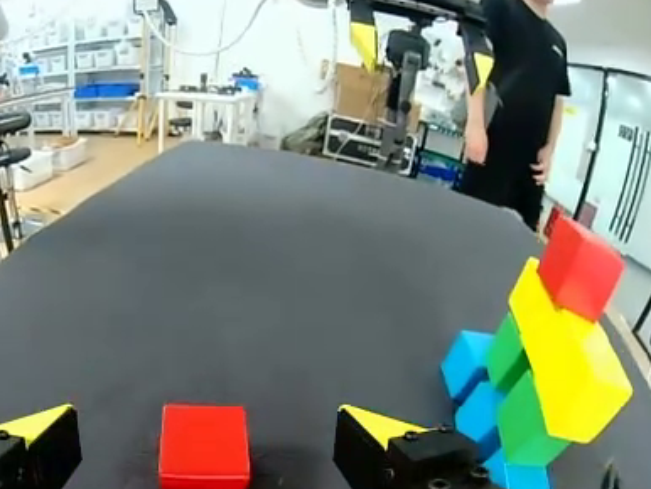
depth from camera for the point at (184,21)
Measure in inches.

The distance from the camera to the point at (184,21) is 136.3 inches.

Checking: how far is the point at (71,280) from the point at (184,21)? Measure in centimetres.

Measured point to point, the point at (71,280) and the point at (184,21) are 448.3 centimetres apart.

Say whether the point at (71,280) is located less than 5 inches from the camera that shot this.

No.

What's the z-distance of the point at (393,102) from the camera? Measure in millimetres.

The range from the camera to the point at (393,102) is 2424 millimetres.

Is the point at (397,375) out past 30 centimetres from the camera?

No.

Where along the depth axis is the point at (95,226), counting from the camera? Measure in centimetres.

Along the camera's viewing axis, the point at (95,226) is 26.7 centimetres out.

